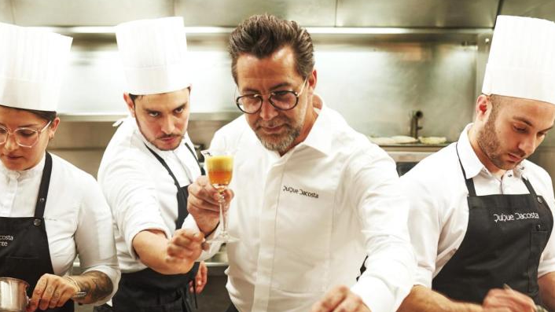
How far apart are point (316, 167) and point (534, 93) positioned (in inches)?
34.9

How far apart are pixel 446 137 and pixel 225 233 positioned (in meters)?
2.98

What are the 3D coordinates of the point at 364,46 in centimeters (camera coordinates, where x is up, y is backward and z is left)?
(76, -463, -60)

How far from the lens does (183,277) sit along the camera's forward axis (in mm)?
2656

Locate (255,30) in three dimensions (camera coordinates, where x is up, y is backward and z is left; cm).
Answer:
(38, -197, 7)

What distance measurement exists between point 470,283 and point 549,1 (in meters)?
2.20

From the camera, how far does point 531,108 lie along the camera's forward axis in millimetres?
2413

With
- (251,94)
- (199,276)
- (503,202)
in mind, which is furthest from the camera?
(199,276)

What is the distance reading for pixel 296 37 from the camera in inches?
78.8

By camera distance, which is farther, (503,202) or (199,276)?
(199,276)

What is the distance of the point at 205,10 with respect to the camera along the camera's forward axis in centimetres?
433

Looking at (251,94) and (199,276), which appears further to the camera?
(199,276)

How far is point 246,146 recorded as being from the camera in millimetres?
2411

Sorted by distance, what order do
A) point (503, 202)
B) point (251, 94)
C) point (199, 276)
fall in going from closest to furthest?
point (251, 94)
point (503, 202)
point (199, 276)

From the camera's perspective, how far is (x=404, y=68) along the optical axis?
465 cm

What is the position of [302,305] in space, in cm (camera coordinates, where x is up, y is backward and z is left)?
(-50, -219, -8)

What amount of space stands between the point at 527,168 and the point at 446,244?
54 cm

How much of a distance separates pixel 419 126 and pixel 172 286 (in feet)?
8.36

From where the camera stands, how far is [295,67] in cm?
200

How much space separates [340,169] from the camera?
2.15 metres

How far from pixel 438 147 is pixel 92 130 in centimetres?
234

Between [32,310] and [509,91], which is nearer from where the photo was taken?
[32,310]

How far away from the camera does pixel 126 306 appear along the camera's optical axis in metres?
2.57
